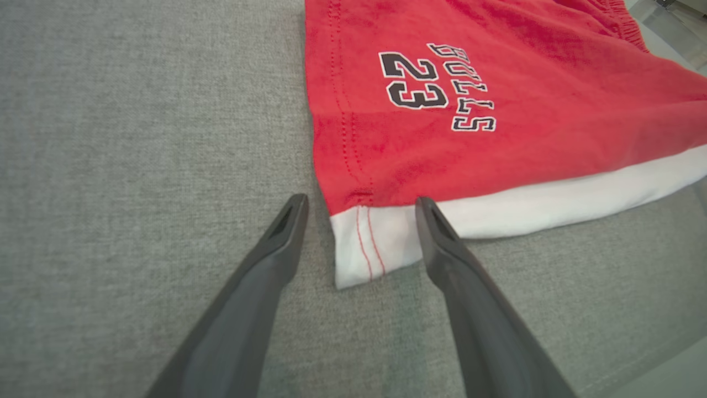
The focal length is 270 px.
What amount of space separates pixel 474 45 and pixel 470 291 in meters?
0.15

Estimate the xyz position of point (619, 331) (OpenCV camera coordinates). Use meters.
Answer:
(0.130, 0.068, 0.124)

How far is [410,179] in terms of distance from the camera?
10.8 centimetres

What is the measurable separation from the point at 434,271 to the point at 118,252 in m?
0.10

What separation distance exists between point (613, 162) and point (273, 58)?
0.18m

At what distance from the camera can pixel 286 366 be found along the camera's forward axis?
8.2cm

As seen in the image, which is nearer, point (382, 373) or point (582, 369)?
point (382, 373)

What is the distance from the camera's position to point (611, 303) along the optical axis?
0.416ft

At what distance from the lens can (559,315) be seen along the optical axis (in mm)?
116

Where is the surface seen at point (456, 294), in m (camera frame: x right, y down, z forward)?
(0.027, 0.027, 0.070)

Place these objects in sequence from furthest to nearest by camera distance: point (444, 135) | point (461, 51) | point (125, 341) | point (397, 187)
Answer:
point (461, 51) > point (444, 135) > point (397, 187) > point (125, 341)

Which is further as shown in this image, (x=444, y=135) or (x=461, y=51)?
(x=461, y=51)

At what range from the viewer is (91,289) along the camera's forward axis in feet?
0.24

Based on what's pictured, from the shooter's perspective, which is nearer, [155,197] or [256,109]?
[155,197]

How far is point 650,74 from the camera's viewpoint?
17.0 cm

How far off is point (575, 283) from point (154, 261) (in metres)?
0.17

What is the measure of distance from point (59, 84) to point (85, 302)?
0.08 meters

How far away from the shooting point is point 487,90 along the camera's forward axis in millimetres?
147

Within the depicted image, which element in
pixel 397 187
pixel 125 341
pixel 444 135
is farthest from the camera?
pixel 444 135

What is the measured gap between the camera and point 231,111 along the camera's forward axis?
0.10 meters

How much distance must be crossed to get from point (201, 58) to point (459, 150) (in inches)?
4.70

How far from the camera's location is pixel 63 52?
0.10m

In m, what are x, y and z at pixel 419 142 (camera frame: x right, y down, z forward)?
(0.030, -0.022, 0.119)
